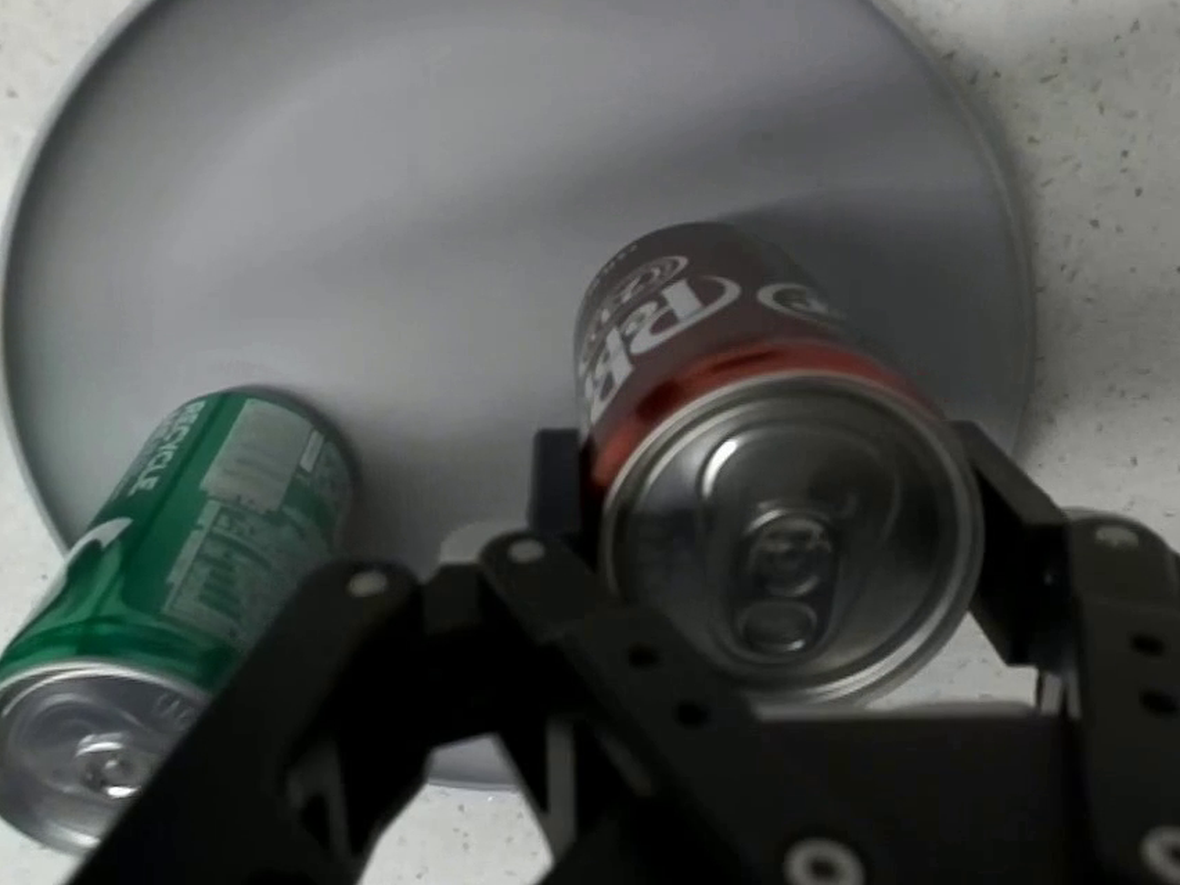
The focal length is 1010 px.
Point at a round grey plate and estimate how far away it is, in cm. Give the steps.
Position in the image: (452, 97)
Endpoints: (7, 224), (1021, 224)
Apparent span = 1021 - 7 = 1014 px
Real span ≈ 24.5 cm
Depth = focal length * real span / apparent span = 1010 * 24.5 / 1014 = 24.4 cm
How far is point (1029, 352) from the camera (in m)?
0.272
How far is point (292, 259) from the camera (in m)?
0.258
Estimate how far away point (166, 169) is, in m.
0.244
